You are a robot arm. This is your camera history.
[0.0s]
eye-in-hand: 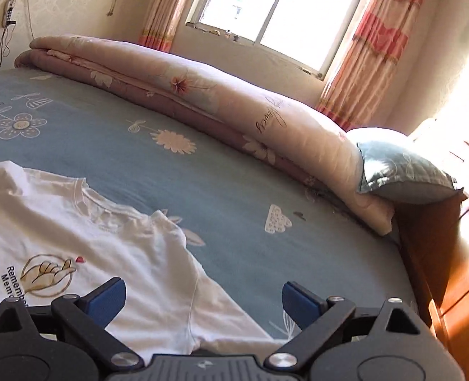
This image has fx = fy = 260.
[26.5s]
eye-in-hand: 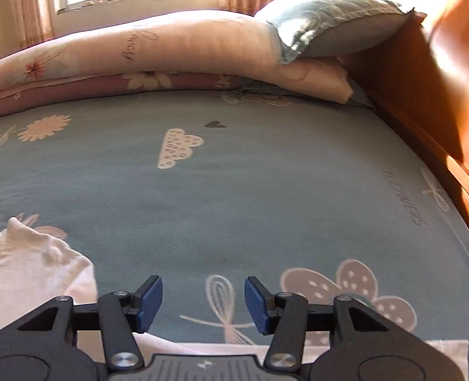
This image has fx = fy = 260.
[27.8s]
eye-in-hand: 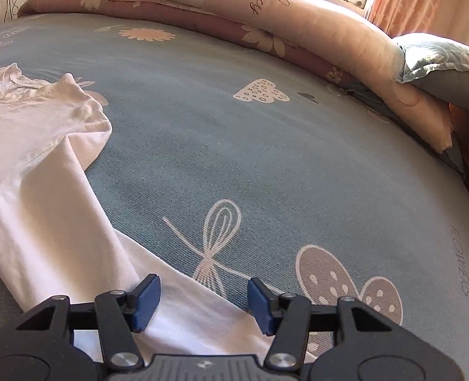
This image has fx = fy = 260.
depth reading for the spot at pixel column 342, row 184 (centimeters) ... 28.6
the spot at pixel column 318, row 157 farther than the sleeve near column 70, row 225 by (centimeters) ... 18.2
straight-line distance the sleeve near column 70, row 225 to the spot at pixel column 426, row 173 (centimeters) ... 54.3
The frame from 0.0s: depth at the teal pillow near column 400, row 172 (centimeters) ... 78.0
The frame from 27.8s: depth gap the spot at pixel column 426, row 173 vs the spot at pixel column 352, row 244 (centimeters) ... 19.0
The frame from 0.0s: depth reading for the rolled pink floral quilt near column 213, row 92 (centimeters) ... 89.5
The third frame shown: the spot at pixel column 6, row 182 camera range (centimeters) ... 15.5
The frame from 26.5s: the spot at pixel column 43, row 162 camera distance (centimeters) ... 41.3
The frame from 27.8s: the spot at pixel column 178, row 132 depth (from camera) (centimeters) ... 26.9
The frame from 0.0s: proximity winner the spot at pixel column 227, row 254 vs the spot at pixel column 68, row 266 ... spot at pixel column 68, row 266
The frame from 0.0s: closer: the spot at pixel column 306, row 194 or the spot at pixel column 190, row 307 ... spot at pixel column 190, row 307
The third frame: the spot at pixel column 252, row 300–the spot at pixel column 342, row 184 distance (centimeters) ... 20.6
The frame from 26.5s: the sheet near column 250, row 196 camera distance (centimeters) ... 35.7
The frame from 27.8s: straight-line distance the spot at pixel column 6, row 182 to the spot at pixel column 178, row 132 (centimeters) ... 17.3
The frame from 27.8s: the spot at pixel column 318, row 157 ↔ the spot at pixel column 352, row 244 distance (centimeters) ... 12.2
